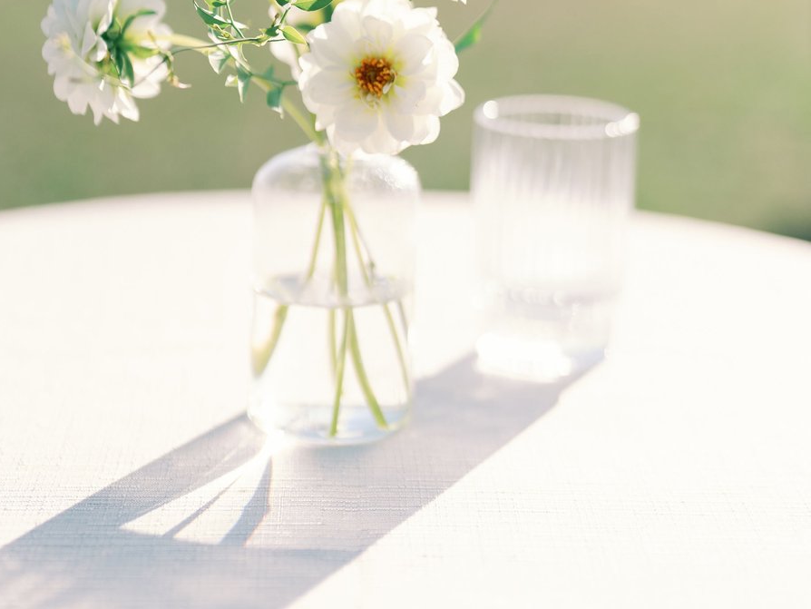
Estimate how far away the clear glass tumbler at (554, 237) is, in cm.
87.7
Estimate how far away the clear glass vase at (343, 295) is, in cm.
77.1
